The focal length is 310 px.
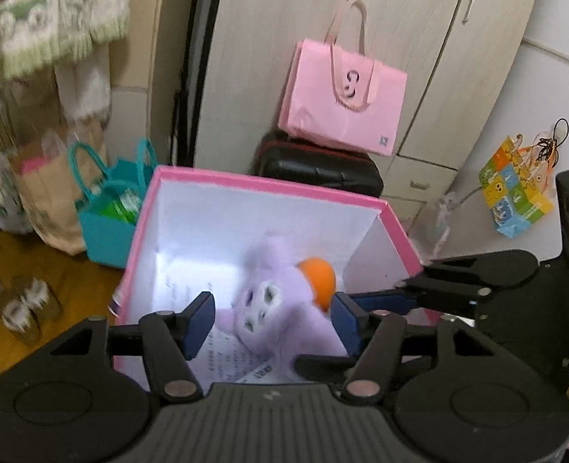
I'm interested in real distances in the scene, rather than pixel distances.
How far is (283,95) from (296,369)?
2.699ft

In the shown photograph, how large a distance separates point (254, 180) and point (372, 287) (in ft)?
0.477

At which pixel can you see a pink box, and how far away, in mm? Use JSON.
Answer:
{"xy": [267, 182], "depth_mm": 244}

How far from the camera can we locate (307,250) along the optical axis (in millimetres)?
305

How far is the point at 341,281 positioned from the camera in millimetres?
332

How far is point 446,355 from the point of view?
0.231 ft

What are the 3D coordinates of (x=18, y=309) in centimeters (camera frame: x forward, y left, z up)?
(69.3, 83.5, -25.2)

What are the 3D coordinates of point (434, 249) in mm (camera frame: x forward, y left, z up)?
(1180, -619, -75)

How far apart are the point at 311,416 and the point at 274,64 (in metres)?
0.870

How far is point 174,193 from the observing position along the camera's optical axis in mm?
236

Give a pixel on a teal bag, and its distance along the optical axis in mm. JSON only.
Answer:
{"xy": [113, 226], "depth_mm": 697}

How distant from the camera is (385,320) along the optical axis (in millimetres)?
99

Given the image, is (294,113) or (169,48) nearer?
(294,113)

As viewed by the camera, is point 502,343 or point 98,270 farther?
point 98,270

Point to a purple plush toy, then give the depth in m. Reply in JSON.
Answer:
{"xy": [283, 306], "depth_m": 0.229}

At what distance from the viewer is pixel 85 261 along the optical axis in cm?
94.7

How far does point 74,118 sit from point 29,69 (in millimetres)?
380

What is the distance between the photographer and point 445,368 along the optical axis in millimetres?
64

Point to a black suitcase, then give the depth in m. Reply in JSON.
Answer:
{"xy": [315, 168], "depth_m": 0.787}

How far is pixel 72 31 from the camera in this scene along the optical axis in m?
0.482

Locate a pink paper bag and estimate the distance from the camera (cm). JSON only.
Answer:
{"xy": [345, 97], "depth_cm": 75.0}

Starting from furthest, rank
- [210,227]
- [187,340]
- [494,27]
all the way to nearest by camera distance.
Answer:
[494,27]
[210,227]
[187,340]
